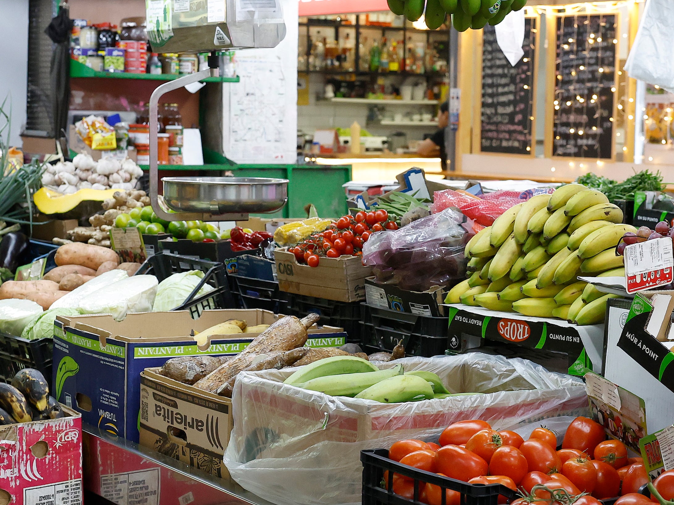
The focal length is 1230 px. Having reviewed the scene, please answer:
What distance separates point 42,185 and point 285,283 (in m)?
3.30

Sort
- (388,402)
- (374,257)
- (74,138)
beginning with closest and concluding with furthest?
1. (388,402)
2. (374,257)
3. (74,138)

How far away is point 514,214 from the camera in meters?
3.27

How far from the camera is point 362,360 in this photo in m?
3.08

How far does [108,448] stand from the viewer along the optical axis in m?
3.28

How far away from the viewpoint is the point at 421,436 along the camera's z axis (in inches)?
101

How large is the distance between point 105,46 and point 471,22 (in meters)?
5.22

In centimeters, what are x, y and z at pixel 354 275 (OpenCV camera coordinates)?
(5, 7, 354)

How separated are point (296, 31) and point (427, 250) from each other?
22.3 ft

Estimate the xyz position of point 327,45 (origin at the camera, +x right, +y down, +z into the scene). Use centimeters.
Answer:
(-9, -223, 1338)

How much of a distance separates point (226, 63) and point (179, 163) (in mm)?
788

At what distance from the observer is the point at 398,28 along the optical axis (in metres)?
13.7

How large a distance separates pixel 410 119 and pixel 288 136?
4.92 m

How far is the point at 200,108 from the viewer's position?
30.5ft

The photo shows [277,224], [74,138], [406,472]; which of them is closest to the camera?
[406,472]

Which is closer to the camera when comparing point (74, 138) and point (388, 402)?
point (388, 402)

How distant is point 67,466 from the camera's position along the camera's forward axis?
3195 millimetres

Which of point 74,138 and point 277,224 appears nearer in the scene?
point 277,224

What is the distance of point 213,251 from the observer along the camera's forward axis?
482 centimetres

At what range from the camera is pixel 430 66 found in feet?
45.6

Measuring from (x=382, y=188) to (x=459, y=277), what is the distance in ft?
8.60

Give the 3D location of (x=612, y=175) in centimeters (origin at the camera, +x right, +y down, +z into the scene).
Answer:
(217, -61, 954)

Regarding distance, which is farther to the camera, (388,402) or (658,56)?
(658,56)
